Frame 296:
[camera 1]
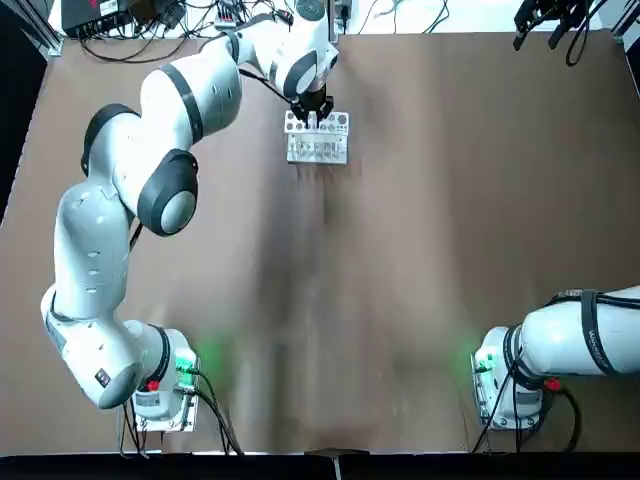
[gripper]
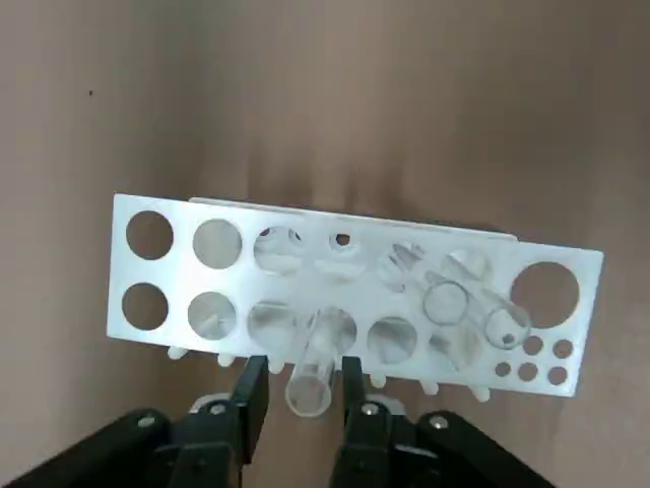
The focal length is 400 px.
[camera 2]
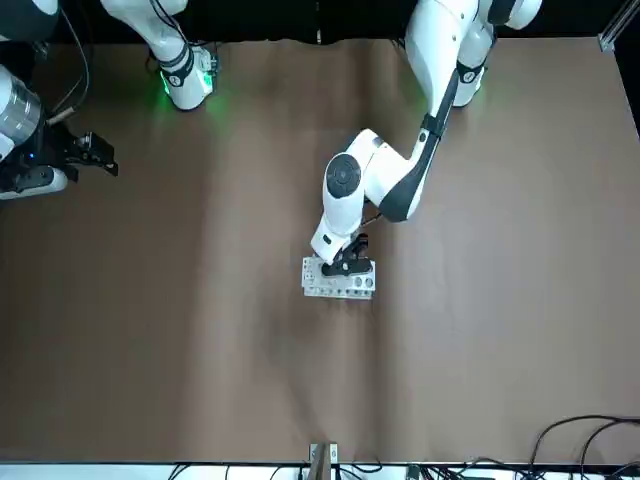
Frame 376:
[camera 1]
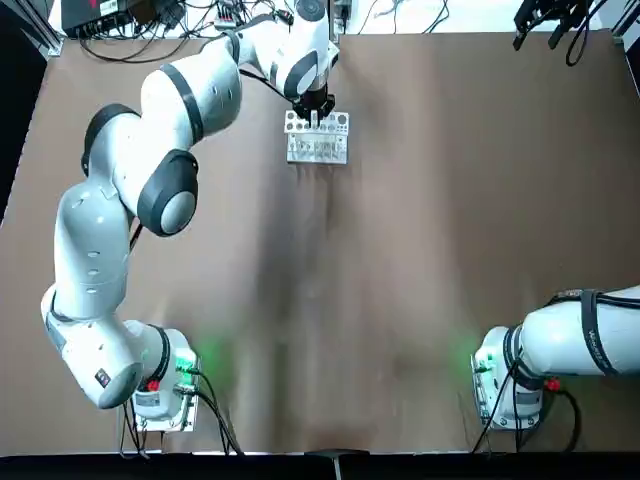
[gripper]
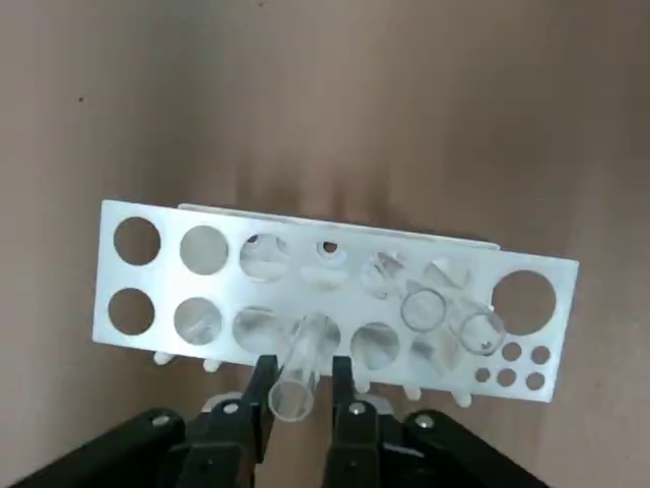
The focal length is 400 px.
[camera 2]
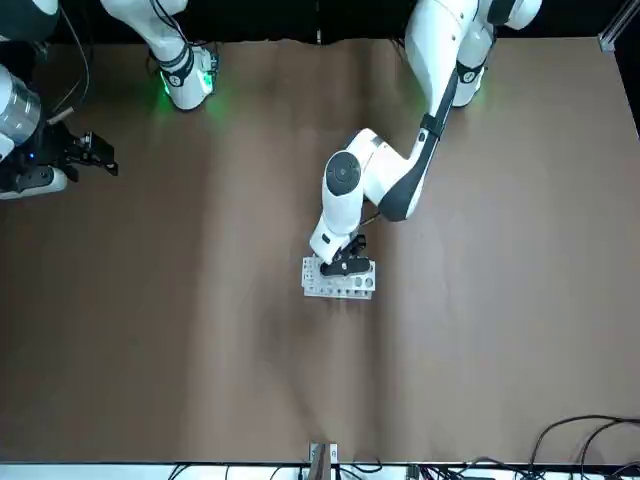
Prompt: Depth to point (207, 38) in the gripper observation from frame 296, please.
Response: 0.261 metres

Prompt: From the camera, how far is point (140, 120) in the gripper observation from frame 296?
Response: 0.270 metres

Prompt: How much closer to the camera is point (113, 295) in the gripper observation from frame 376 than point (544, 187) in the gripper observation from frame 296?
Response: 0.075 metres

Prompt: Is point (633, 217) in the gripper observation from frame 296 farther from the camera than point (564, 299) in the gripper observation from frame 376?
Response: yes

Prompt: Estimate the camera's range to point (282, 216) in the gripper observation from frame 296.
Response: 0.176 metres

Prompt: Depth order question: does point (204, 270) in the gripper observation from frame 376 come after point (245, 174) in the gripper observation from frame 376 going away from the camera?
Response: no

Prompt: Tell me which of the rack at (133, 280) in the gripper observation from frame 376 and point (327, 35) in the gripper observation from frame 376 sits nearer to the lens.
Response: the rack at (133, 280) in the gripper observation from frame 376

